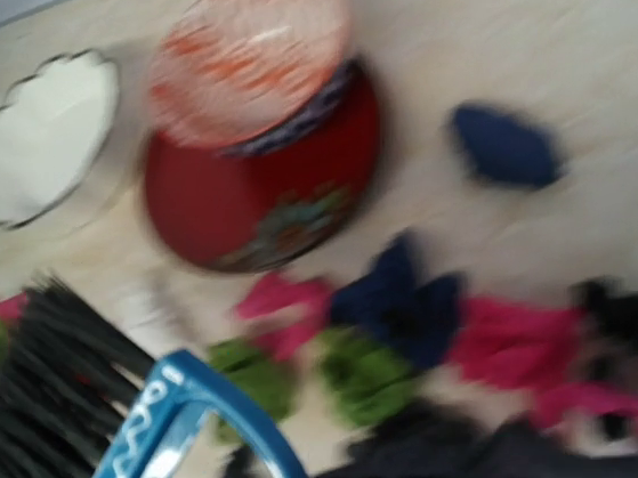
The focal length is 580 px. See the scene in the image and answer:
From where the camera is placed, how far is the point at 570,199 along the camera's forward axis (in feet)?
0.871

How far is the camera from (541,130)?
0.270m

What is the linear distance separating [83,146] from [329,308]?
240 millimetres

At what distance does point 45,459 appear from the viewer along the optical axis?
10.1 cm

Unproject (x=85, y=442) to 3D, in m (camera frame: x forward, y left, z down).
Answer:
(0.101, 0.044, 0.038)

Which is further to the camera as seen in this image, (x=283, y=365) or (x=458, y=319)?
(x=283, y=365)

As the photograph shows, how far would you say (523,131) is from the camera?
272 millimetres

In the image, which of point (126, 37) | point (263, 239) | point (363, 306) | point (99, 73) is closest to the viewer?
point (363, 306)

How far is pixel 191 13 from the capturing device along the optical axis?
32.1 centimetres

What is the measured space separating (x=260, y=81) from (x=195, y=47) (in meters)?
0.044

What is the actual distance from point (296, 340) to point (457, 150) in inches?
5.02

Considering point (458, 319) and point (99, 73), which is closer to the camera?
point (458, 319)

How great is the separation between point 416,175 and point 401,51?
0.284 feet

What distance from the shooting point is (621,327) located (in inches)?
8.49

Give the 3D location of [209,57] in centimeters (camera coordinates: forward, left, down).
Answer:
(33.2, 6.5, -10.7)

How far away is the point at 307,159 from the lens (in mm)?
320

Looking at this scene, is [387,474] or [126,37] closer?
[387,474]

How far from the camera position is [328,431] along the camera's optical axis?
0.861 ft

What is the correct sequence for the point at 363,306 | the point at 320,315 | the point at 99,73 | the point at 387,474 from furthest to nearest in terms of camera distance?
1. the point at 99,73
2. the point at 320,315
3. the point at 363,306
4. the point at 387,474

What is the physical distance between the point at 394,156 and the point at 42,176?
263mm

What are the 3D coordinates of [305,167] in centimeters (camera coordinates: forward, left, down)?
(31.8, 0.7, -4.0)

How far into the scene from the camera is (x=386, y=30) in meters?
0.348

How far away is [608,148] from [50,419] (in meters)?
0.267
